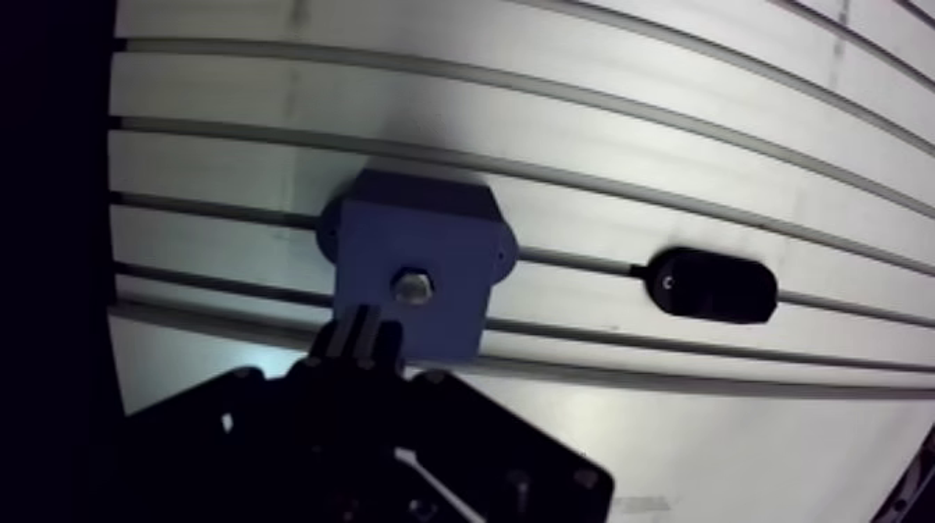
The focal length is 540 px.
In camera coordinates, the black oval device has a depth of 32 cm.
